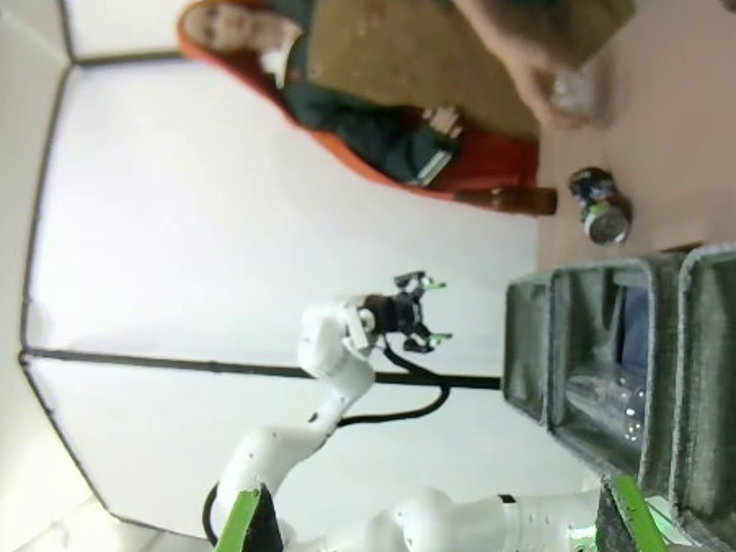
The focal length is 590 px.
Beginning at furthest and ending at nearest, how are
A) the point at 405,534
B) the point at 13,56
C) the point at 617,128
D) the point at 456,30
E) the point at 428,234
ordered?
the point at 13,56, the point at 428,234, the point at 456,30, the point at 405,534, the point at 617,128

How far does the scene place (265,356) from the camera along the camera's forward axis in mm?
1590

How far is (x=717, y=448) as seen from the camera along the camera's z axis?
394mm

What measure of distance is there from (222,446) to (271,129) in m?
0.934

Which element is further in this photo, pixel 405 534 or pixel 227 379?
pixel 227 379

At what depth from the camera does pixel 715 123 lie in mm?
511

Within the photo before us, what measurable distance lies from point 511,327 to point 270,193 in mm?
798

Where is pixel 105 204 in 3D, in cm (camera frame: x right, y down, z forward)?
(-75.6, -21.3, 159.5)

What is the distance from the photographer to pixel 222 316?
158.8 cm

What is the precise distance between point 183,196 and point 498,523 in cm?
115.5

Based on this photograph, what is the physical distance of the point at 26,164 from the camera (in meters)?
2.066

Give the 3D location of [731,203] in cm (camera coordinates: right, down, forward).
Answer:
(33.6, -7.4, 47.9)

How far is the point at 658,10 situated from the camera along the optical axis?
24.99 inches

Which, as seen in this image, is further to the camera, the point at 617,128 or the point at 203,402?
the point at 203,402

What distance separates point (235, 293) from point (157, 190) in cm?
36.7

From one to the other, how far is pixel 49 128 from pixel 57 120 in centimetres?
3.8

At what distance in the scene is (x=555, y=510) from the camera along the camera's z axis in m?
0.977

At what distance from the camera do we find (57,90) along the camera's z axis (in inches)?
62.93

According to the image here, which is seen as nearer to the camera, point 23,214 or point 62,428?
point 62,428

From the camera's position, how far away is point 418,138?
1.440 metres

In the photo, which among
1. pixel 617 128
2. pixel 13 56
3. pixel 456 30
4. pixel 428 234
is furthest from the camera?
pixel 13 56

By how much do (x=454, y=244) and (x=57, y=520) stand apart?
1.894m

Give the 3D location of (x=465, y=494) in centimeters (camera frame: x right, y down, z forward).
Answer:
(27.6, 62.3, 160.8)
